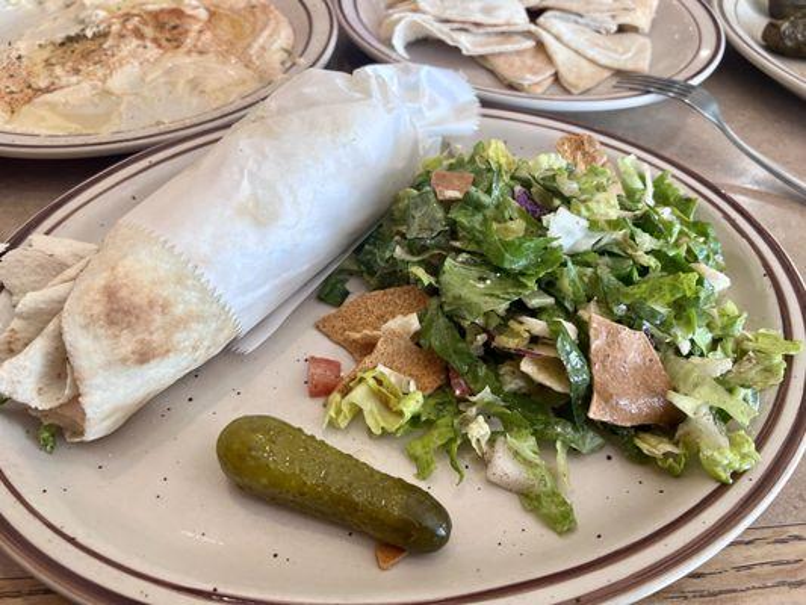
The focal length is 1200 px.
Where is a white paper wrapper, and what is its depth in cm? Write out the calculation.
Position in the image: (304, 179)
Endpoints: (186, 257), (455, 73)
Apparent size = √((455 − 186)² + (257 − 73)²) = 326 px
Real size ≈ 13.0 cm
Depth = focal length × real size / apparent size = 1200 × 13.0 / 326 = 47.9 cm
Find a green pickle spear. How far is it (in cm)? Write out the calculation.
Position in the image: (328, 483)
Endpoints: (220, 437), (449, 534)
Apparent size = √((449 − 220)² + (534 − 437)²) = 249 px
Real size ≈ 8.3 cm
Depth = focal length × real size / apparent size = 1200 × 8.3 / 249 = 40.0 cm
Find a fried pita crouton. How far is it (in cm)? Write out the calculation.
Position in the image: (369, 316)
Endpoints: (328, 338), (424, 292)
Apparent size = √((424 − 328)² + (338 − 292)²) = 106 px
Real size ≈ 4.2 cm
Depth = focal length × real size / apparent size = 1200 × 4.2 / 106 = 47.5 cm
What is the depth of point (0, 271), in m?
0.445
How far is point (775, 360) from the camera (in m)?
0.437
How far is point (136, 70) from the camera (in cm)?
62.9
